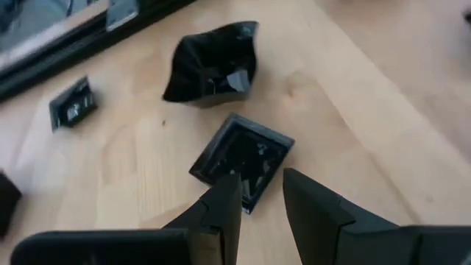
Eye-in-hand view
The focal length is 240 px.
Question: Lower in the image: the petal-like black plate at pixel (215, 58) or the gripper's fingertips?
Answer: In the image, the gripper's fingertips appear lower than the petal-like black plate at pixel (215, 58).

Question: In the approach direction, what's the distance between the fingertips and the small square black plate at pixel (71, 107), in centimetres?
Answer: 19.7 cm from the fingertips.

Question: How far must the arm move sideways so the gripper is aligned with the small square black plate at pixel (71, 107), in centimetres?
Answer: About 22.3 cm left.

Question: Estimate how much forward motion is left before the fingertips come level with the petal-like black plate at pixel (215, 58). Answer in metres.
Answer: 0.145 m or so.

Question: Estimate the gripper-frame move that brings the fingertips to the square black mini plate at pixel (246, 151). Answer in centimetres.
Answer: Move the gripper 0.4 cm left, 2.1 cm down and 7.6 cm forward.

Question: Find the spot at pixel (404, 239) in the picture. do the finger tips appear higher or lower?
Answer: The finger tips are higher in the picture.

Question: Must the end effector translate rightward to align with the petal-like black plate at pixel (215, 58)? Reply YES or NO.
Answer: NO.

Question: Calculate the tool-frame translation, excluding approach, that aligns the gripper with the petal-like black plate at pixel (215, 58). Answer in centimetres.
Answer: To line the gripper up with the petal-like black plate at pixel (215, 58) in its own frame, it should move 3.2 cm left and 4.6 cm up.

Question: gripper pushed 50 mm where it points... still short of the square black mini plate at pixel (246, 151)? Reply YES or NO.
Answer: YES.

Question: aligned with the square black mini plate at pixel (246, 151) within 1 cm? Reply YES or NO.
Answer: NO.

